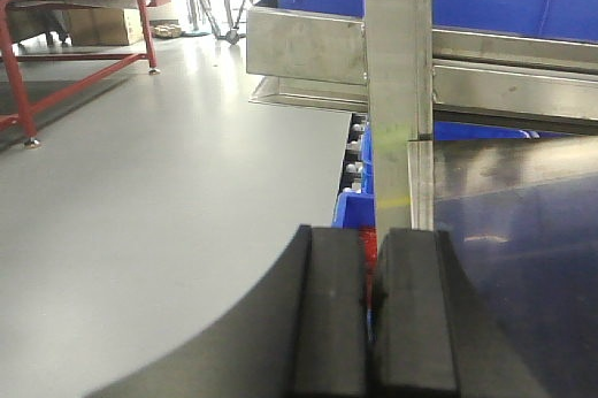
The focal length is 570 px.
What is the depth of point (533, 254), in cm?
35.4
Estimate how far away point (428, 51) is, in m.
0.539
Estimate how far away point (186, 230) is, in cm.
183.0
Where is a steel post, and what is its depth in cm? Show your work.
Position in the image: (395, 41)
Edges: (367, 68), (430, 67)
Size in the image = √((430 − 367)² + (68 − 67)²) = 63 px
Real size ≈ 6.0 cm
Depth = focal length × real size / size in the image = 570 × 6.0 / 63 = 54.3 cm
